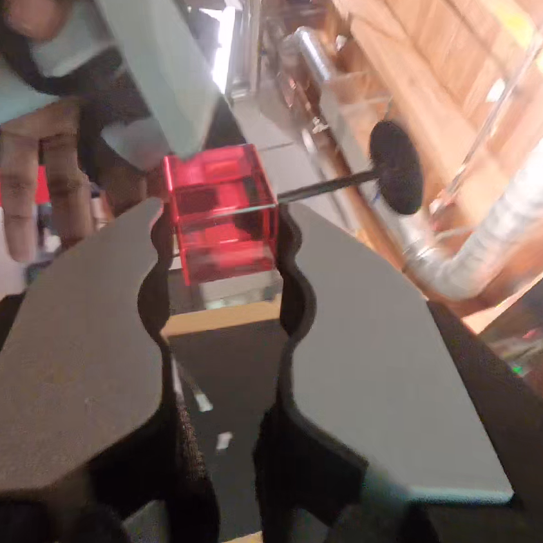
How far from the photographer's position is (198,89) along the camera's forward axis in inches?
4.58

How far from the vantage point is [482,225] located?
301.2cm

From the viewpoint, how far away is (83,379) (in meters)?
0.08

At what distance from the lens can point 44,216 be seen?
0.80m

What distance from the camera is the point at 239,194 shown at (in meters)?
0.12

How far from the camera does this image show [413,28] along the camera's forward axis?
4476 mm

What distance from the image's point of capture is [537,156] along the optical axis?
2434 millimetres

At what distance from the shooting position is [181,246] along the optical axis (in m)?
0.12

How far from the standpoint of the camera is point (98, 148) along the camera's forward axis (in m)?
0.19
